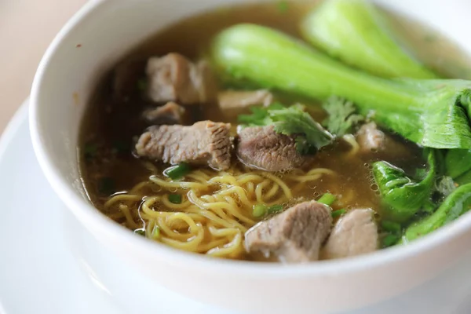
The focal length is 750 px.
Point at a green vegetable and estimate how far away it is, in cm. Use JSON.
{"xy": [290, 125], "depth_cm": 26.7}
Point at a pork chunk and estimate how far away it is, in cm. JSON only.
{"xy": [188, 144], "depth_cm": 27.0}
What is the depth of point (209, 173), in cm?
26.9
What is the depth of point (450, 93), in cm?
26.9
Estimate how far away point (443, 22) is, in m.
0.31
